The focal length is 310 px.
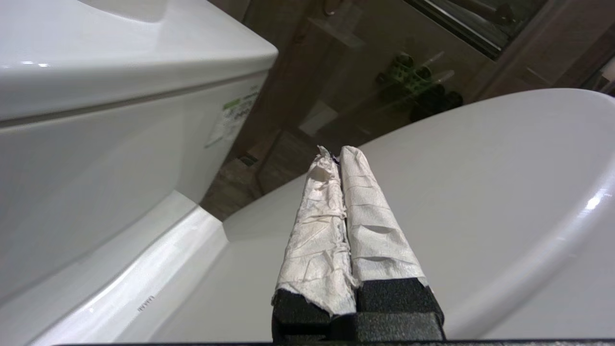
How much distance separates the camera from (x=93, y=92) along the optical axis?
19.3 cm

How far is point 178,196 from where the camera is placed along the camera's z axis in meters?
0.46
